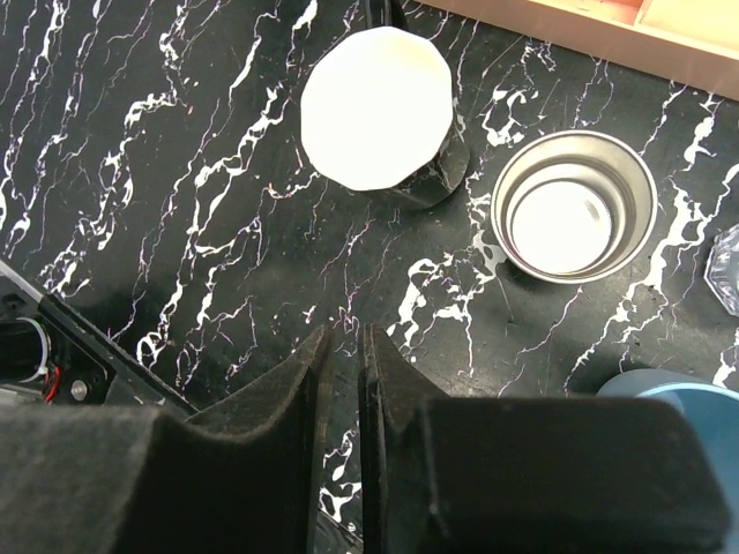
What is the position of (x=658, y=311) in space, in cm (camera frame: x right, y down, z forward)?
(18.2, 1.9, 28.3)

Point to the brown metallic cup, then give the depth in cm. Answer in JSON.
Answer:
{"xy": [574, 208], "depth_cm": 29.9}

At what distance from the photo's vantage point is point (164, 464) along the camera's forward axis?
0.032 meters

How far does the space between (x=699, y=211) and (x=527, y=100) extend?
130 millimetres

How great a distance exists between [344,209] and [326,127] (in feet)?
0.395

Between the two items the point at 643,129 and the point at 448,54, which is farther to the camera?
the point at 448,54

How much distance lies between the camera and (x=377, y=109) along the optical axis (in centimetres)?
23.1

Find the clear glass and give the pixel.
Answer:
(728, 266)

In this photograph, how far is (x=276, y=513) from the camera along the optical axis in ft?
0.206

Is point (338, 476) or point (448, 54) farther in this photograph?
point (338, 476)

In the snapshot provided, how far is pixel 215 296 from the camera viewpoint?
39.7 centimetres

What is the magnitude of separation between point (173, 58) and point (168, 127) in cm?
6.4

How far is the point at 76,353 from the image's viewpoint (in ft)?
1.455

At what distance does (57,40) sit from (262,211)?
1.039 ft

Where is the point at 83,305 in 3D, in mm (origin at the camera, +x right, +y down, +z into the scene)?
(-287, 24, 451)

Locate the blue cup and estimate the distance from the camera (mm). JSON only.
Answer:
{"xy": [659, 387], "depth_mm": 197}

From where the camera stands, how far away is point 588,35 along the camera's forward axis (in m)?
0.278

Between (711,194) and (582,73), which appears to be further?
(582,73)

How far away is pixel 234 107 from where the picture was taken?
39.3cm

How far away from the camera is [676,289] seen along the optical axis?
0.280 m
